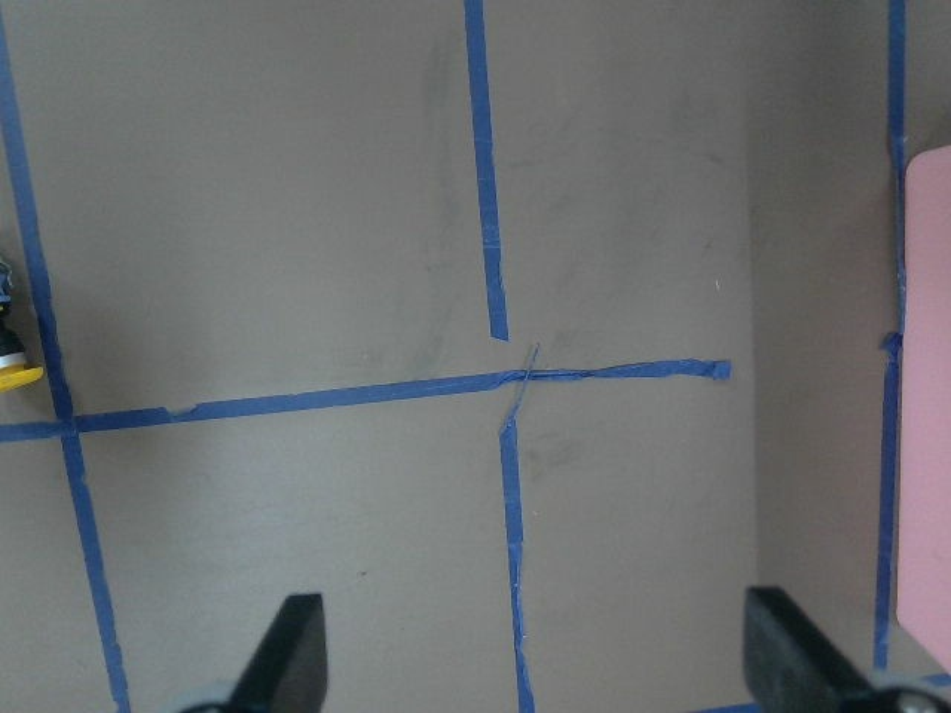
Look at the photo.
Q: Robot: what's my move to the yellow cap at pixel <18, 375> in my own frame, on all axes? Report lengths in m.
A: You'd move 0.245 meters to the left, 0.030 meters up and 0.187 meters forward.
